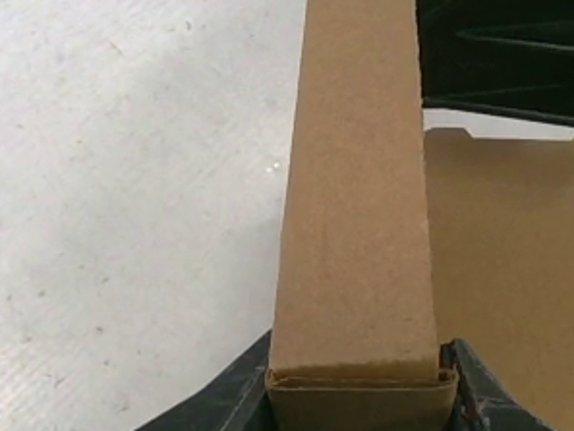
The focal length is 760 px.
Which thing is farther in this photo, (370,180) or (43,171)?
(43,171)

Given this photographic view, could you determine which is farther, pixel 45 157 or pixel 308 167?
pixel 45 157

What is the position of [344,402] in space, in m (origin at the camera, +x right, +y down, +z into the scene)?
(0.008, 0.026, 0.105)

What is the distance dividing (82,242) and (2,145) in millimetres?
49

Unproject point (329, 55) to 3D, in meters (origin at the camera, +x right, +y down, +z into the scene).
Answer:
(0.009, -0.031, 0.150)

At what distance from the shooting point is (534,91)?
0.199 metres

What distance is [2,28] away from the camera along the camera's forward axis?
1.102 feet

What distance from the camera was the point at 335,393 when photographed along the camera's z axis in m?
0.104

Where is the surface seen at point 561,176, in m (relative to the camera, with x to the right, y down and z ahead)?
(0.090, -0.013, 0.240)

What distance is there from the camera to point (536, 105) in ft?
0.650

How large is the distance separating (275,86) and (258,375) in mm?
262

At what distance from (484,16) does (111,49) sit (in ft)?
0.670

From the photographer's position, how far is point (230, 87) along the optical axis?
1.173 ft

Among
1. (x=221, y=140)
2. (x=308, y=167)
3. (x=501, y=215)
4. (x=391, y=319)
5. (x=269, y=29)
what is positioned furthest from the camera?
(x=269, y=29)

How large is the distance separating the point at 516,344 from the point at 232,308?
146 millimetres

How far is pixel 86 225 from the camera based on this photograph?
31.6cm

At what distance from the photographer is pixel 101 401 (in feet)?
0.962

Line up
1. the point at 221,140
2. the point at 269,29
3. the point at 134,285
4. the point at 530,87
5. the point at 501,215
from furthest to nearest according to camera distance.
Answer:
1. the point at 269,29
2. the point at 221,140
3. the point at 134,285
4. the point at 501,215
5. the point at 530,87

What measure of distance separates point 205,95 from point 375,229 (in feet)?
0.810

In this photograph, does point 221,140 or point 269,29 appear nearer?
point 221,140

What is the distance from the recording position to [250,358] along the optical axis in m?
0.127

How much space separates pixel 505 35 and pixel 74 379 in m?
0.201

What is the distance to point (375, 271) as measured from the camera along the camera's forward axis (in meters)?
0.112
